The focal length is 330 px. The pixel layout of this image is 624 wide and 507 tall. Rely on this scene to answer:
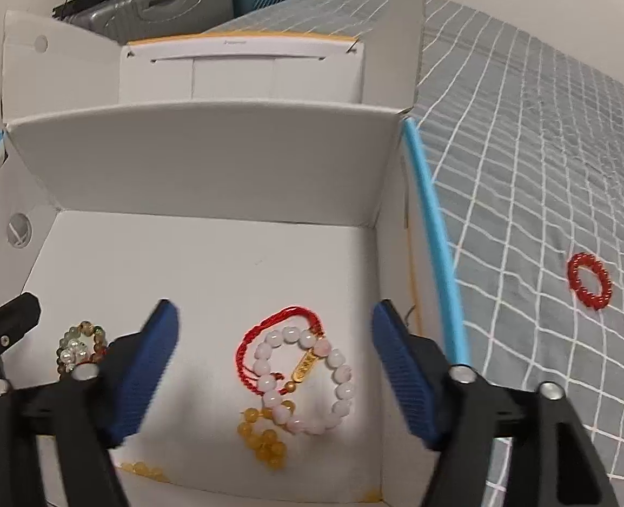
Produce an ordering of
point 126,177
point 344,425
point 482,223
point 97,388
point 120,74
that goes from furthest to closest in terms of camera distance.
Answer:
point 120,74 → point 482,223 → point 126,177 → point 344,425 → point 97,388

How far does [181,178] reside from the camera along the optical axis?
243mm

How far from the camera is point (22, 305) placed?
116 millimetres

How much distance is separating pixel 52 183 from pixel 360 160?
0.28 metres

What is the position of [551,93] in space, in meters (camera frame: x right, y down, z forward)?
(0.598, -0.360, 0.583)

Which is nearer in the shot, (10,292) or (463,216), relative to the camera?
(10,292)

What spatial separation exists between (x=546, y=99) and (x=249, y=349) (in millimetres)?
789

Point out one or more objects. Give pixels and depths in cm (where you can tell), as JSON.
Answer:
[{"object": "grey checked bedspread", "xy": [540, 140], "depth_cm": 45.2}, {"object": "red bead bracelet", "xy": [589, 281]}, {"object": "red cord bracelet", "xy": [253, 334]}, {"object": "pink bead bracelet", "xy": [312, 382]}]

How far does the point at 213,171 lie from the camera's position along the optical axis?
0.24 metres

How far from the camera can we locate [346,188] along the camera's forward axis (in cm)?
24.9

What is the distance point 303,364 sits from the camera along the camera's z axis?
0.22 m

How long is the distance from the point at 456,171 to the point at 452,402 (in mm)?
344

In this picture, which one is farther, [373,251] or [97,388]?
[373,251]

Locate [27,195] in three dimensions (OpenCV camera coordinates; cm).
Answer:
(-26.8, -4.8, 22.7)

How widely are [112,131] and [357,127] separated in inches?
6.94

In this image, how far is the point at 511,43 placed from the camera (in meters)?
0.69

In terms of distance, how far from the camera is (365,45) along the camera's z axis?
1.187ft

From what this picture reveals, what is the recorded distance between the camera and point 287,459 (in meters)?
0.18
